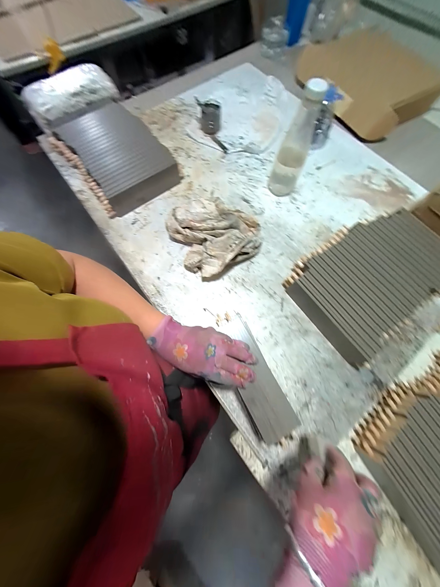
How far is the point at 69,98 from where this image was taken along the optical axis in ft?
1.912

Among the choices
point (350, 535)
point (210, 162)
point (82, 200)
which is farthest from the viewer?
point (210, 162)

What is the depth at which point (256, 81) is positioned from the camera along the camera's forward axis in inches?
26.08

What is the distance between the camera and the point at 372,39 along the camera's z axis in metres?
0.596

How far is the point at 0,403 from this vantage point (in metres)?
0.122

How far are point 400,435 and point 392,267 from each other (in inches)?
13.00

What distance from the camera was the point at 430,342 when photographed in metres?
0.455

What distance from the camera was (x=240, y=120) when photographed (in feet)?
2.202

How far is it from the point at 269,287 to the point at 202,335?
0.239 meters

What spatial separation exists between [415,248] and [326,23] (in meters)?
0.856

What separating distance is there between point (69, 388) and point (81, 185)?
2.125 ft

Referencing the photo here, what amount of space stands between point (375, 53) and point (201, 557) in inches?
86.16

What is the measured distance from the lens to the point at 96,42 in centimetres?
100.3

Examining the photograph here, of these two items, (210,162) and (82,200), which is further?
(210,162)

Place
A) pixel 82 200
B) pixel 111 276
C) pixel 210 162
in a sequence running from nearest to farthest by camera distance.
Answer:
pixel 111 276, pixel 82 200, pixel 210 162

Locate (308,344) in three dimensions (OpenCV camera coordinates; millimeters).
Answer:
(199, 115, 424)

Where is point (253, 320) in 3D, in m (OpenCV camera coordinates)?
(0.078, 0.061, 0.438)

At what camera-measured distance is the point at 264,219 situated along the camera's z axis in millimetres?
535

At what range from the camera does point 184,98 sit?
2.424 feet

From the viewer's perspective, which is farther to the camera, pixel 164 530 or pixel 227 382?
pixel 164 530

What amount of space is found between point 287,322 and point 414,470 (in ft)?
1.021

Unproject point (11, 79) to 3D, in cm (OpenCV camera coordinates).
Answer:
(-100.7, -103.7, 91.5)

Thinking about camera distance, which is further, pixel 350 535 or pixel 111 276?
pixel 111 276
